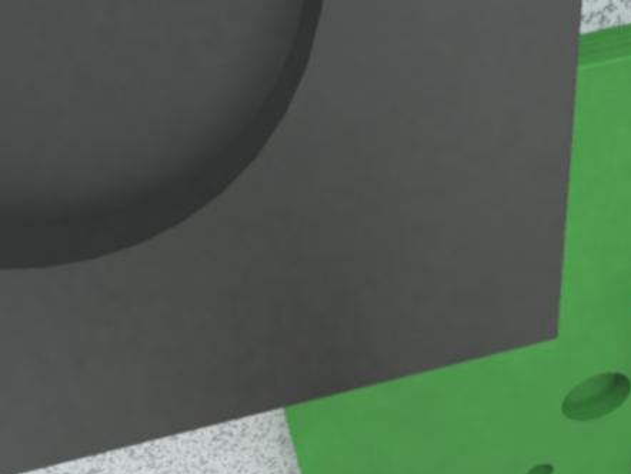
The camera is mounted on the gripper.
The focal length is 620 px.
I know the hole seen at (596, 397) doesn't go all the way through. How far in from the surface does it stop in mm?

7

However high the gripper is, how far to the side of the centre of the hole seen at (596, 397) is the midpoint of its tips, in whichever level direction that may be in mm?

81

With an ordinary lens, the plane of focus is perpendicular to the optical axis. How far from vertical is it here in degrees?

53

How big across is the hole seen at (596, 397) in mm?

20

